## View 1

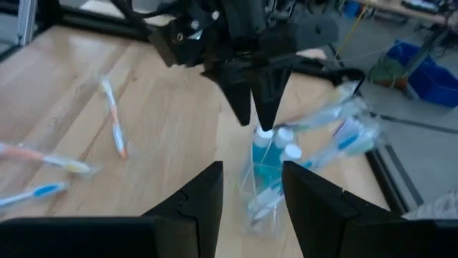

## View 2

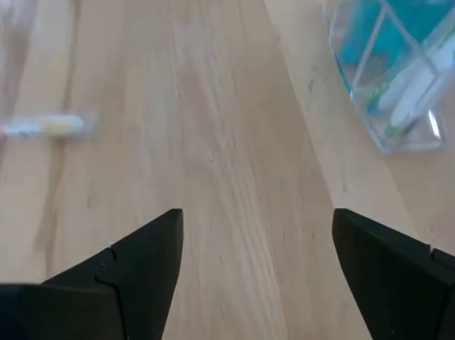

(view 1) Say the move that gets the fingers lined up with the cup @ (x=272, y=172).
4.5 cm to the right and 10.3 cm down

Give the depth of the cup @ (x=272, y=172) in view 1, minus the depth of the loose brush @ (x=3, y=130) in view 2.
5.3 cm

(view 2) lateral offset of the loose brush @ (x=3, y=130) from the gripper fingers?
19.2 cm to the left

